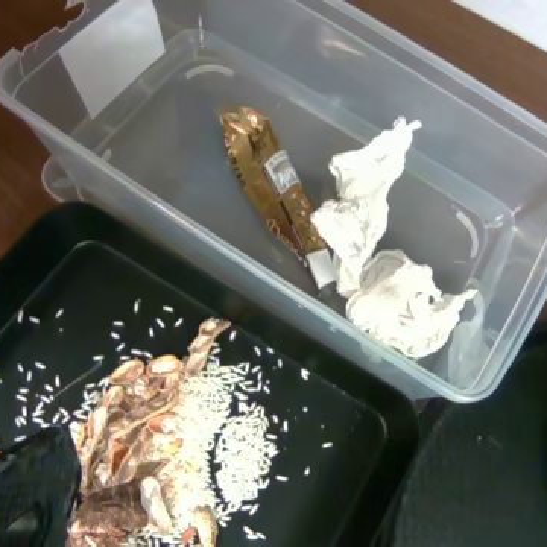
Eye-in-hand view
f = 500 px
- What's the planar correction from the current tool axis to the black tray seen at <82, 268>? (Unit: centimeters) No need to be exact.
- 16 centimeters left, 7 centimeters down
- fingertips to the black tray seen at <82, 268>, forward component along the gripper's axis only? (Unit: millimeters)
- approximately 231 millimeters
